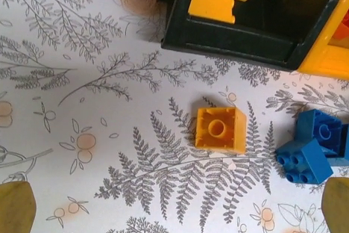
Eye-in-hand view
[request] How far do I need to slide sideways to line up with the black container at (244, 48) in millimeters? A rough figure will do.
[reply] right by 54
[request] How far does the hand have to reach forward to get level with the black container at (244, 48) in millimeters? A rough figure will do.
[reply] 147
